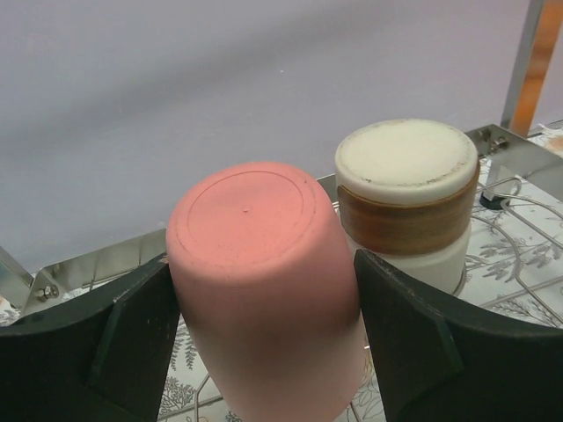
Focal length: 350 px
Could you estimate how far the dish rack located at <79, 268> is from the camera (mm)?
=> 259
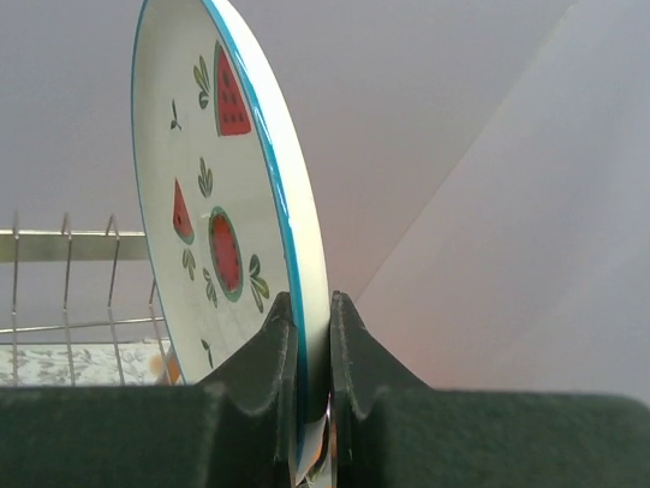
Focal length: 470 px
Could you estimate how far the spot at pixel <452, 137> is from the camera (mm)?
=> 611
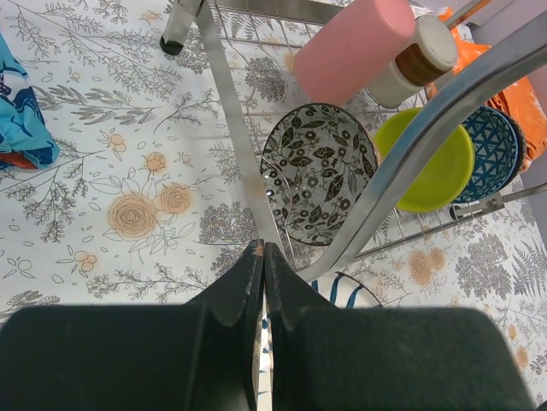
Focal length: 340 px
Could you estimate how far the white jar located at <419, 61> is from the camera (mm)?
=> 358
